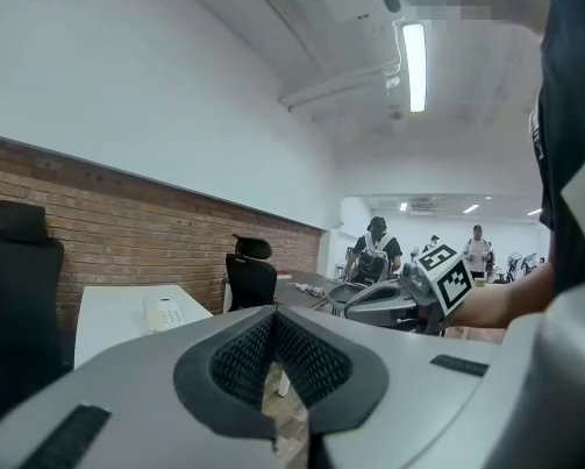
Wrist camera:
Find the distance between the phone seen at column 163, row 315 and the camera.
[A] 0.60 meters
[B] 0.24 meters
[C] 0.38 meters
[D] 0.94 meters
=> [A]
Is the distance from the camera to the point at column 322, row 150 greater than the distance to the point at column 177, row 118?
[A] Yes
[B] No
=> [A]
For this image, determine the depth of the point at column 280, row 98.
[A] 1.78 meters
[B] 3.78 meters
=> [A]
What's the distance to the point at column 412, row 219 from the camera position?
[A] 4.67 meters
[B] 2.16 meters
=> [A]
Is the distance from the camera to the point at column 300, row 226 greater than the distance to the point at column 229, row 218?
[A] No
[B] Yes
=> [B]
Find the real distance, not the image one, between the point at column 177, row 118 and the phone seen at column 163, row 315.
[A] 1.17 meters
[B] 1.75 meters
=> [A]
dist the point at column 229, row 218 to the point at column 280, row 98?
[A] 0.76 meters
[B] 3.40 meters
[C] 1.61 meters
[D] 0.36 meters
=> [C]
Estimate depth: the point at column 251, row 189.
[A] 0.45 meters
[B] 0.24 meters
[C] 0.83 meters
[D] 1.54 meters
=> [D]
